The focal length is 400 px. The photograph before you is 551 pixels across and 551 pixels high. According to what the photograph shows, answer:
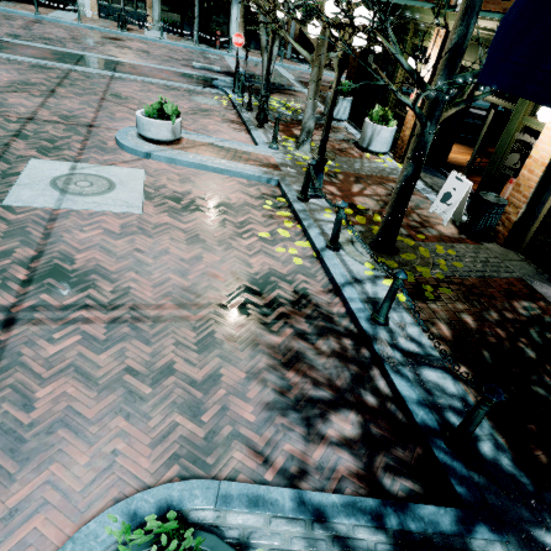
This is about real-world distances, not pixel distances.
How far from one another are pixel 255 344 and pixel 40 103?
33.9 feet

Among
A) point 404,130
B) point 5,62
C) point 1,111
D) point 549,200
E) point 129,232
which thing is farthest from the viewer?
point 5,62

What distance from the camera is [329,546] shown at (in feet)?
9.47

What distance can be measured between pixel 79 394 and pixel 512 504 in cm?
428

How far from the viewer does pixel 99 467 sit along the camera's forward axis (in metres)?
3.35

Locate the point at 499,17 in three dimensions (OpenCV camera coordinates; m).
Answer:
(4.81, -5.43, 8.64)

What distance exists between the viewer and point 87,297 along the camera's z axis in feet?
17.0

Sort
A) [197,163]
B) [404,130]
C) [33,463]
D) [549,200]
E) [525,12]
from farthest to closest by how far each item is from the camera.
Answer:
[404,130], [197,163], [549,200], [525,12], [33,463]

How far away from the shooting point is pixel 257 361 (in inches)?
184

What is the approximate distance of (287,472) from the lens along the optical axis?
3.52 metres

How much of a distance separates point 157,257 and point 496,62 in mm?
4992

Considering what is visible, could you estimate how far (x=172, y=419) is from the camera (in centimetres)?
384

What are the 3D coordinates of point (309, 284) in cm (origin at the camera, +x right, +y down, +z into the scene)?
(56, 17, 622)

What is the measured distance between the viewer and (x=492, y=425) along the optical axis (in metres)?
4.18

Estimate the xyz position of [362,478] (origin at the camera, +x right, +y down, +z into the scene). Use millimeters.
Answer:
(839, 1949, 3557)

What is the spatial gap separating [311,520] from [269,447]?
32.4 inches

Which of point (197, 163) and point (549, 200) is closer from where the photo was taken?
point (549, 200)

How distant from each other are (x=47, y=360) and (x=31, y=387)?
1.21 feet

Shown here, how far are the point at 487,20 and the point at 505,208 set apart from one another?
13.9ft

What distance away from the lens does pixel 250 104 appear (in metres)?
14.5

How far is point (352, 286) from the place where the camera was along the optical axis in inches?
240

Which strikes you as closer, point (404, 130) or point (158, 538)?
point (158, 538)

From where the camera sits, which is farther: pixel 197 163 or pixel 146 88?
pixel 146 88
